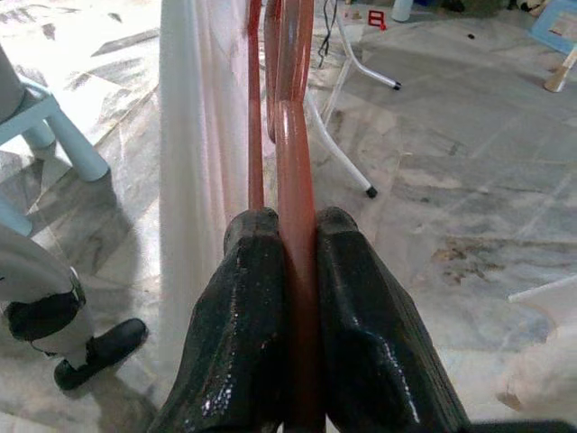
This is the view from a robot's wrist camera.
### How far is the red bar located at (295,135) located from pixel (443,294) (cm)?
88.5 cm

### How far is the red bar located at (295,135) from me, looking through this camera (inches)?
3.8 in

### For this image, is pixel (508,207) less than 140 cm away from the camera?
yes

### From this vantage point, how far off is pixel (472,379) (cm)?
76.8 cm

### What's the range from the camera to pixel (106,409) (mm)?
734 mm

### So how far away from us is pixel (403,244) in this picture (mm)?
947 mm

